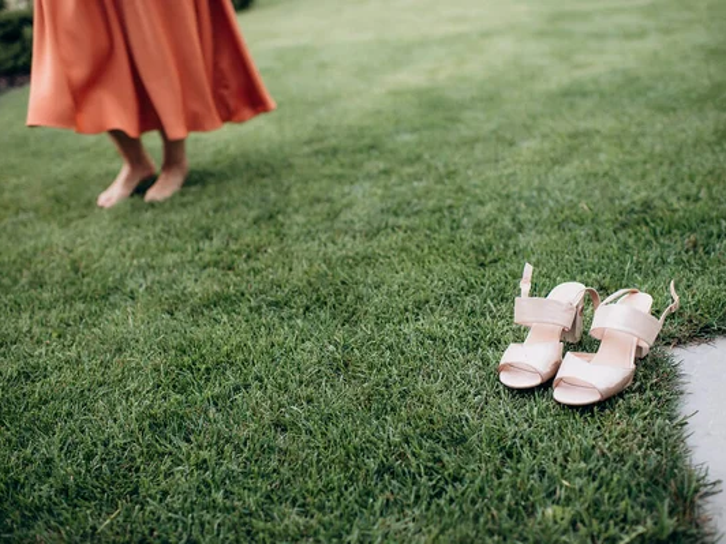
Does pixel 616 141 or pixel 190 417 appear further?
pixel 616 141

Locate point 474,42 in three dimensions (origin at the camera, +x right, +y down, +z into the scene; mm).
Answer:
(1310, -2699, 6479)

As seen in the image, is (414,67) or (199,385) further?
(414,67)

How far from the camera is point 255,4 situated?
47.5 feet

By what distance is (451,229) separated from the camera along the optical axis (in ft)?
7.72

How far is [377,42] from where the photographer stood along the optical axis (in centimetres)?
721

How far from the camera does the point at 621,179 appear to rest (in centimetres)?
260

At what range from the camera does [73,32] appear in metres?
2.53

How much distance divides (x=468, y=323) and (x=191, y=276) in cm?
111

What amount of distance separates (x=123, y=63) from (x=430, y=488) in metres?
2.44

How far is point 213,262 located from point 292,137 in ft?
6.17

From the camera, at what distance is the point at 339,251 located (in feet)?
7.41

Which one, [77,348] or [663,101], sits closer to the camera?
[77,348]

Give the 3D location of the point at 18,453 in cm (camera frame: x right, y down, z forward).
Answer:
(-86, 45, 140)

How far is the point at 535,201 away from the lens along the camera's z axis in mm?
2506

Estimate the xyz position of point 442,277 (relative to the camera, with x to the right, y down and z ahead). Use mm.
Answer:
(288, 20, 1988)

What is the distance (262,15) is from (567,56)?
28.9ft

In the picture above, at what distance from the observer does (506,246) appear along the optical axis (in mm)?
2161

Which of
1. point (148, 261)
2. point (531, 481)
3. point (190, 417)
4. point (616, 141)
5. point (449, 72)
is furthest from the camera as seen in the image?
point (449, 72)

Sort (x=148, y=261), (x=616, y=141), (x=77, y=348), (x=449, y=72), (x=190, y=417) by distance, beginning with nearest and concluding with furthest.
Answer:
(x=190, y=417)
(x=77, y=348)
(x=148, y=261)
(x=616, y=141)
(x=449, y=72)

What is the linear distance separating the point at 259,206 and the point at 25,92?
20.8ft

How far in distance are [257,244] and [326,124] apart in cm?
200

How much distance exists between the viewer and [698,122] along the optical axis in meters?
3.22
